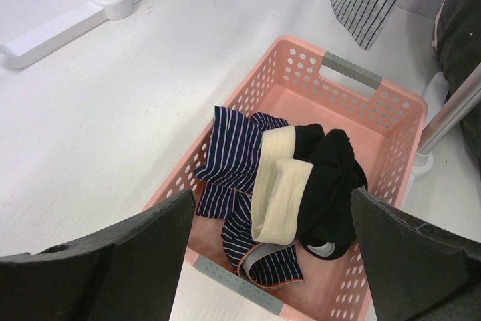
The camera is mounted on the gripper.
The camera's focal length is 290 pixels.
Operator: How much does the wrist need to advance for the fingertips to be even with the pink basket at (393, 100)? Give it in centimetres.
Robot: 21.3cm
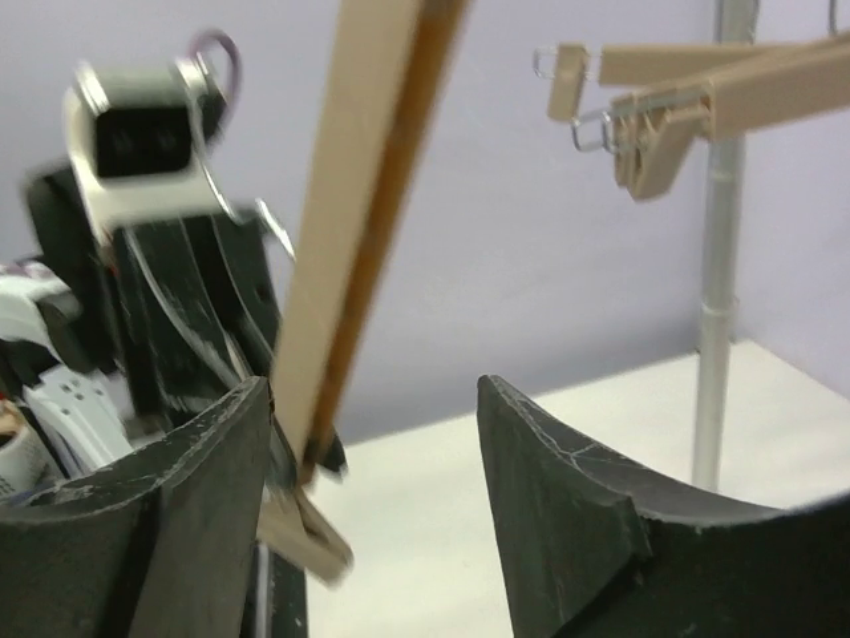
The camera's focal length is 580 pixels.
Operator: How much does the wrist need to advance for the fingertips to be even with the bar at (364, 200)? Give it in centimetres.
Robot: 2.7cm
